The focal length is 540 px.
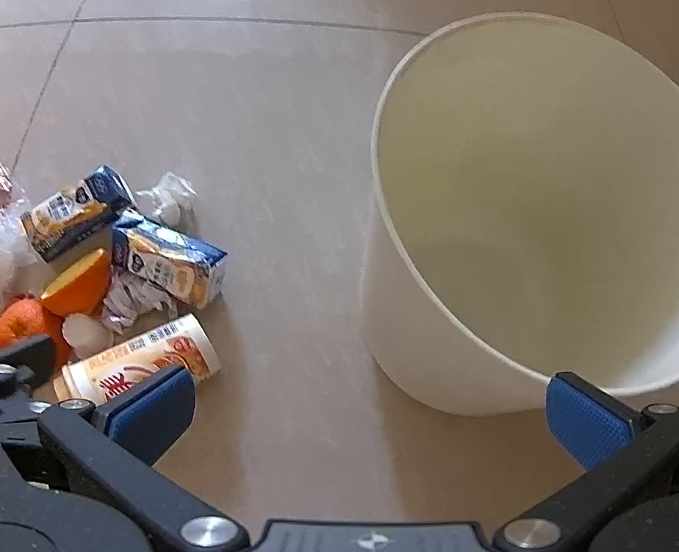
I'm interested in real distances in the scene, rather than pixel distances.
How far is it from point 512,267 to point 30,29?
68.8cm

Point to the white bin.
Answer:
(561, 221)

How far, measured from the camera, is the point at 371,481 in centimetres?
46.9

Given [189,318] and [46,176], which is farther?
[46,176]

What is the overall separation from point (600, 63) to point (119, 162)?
476mm

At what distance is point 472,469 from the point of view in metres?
0.477

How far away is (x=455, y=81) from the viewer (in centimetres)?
33.3

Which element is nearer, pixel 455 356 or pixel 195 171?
pixel 455 356

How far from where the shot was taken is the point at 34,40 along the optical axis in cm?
60.9

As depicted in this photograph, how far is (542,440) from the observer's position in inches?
19.28

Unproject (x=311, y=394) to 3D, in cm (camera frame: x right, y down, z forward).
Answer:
(-2.5, 10.7, 49.1)

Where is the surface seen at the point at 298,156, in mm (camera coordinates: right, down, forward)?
(-44, -126, 571)

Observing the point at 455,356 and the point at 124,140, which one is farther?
the point at 124,140

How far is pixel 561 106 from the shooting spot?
1.178ft

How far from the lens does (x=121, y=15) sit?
24.72 inches

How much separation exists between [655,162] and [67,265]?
0.539m

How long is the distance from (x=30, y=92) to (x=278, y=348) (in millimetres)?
448

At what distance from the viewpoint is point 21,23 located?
619mm
